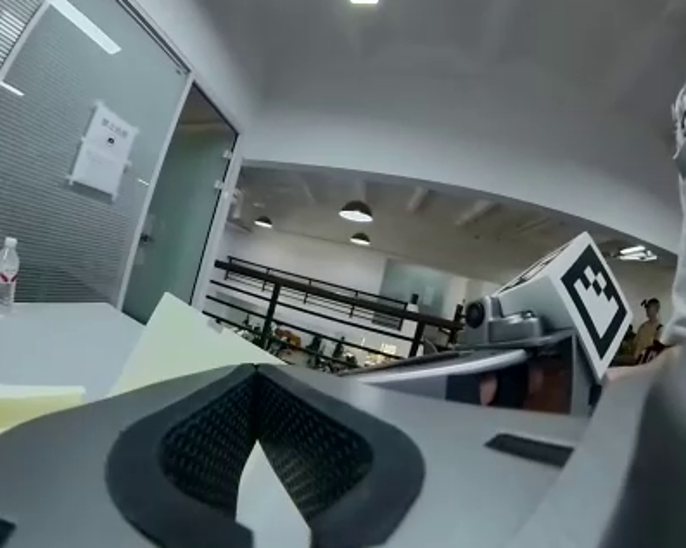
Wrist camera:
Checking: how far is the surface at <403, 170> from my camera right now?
7.6 feet.
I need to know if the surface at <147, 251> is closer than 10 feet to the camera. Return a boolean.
True
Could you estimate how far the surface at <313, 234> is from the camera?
17.5 feet.
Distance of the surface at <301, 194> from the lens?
17.5 feet.
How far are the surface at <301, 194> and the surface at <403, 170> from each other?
11.2 feet.
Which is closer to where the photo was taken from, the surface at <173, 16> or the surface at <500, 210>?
The surface at <173, 16>.
